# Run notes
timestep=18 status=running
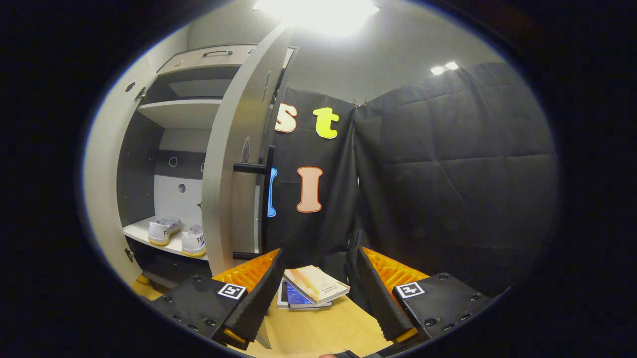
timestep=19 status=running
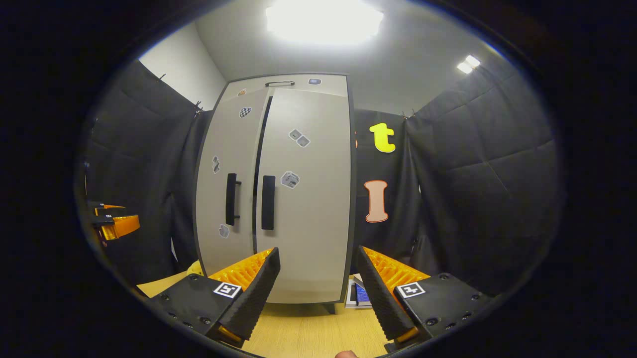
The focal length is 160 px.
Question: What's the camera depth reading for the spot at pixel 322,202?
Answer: Its depth is about 384 millimetres.

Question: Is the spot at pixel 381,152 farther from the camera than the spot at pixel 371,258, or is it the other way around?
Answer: the spot at pixel 381,152

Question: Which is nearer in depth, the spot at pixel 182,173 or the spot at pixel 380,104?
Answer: The spot at pixel 182,173 is the nearer one.

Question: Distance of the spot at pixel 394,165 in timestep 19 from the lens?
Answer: Roughly 1010 millimetres from the viewpoint.

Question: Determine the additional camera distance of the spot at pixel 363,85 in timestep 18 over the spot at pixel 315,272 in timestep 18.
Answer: That's about 489 millimetres.

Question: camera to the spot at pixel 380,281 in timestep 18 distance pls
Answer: About 77 millimetres from the camera.

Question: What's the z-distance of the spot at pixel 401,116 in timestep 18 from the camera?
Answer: I'd estimate 691 millimetres.

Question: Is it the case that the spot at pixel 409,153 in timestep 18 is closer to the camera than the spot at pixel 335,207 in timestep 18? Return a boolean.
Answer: true

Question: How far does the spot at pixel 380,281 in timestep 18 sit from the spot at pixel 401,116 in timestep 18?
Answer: I'd say 865 millimetres.

